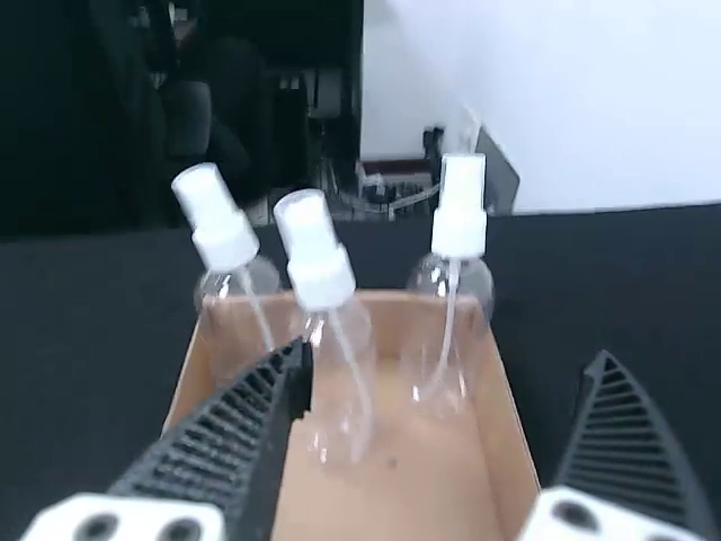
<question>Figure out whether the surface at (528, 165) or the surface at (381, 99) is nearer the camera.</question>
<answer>The surface at (528, 165)</answer>
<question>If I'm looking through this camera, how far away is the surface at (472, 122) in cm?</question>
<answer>122.5 cm</answer>
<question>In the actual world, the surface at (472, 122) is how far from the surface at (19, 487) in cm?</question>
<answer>116.5 cm</answer>
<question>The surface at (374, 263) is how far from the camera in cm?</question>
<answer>36.9 cm</answer>
